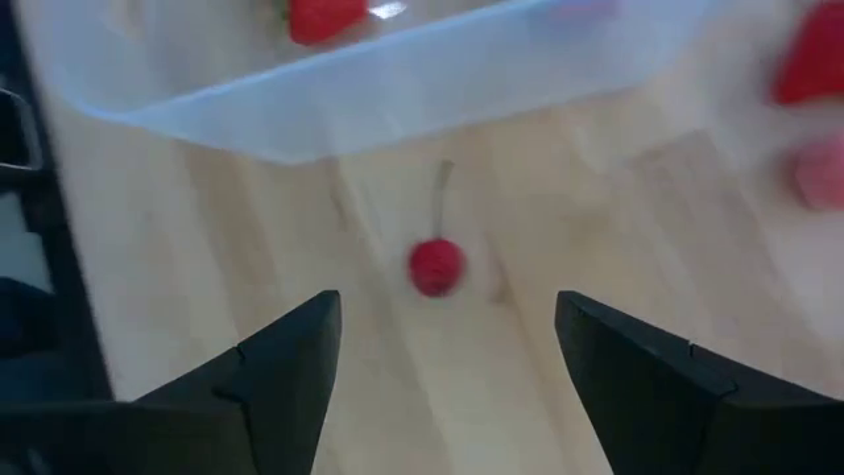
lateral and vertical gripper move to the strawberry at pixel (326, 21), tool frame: 0.048 m left; 0.075 m up
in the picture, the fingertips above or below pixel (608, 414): above
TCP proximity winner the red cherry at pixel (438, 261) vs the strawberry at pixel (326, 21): the red cherry
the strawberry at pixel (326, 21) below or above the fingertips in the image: above
